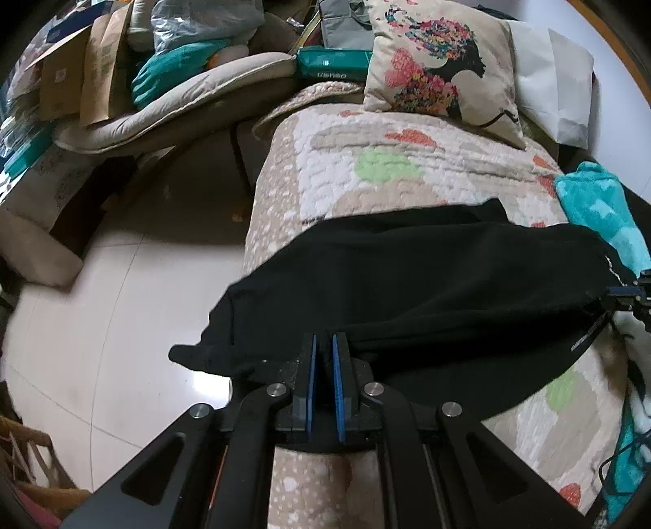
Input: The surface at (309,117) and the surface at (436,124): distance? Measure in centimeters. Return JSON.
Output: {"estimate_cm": 24.5}
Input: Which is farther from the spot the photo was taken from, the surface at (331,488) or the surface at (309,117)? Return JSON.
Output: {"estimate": "surface at (309,117)"}
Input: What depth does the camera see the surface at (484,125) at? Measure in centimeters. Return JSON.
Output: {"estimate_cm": 37.4}
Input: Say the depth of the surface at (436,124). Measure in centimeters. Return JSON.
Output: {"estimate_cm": 38.7}
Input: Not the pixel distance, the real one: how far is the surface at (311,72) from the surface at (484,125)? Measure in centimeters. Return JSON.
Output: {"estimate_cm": 38.1}
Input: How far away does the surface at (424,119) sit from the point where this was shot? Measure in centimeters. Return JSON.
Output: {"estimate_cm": 38.6}
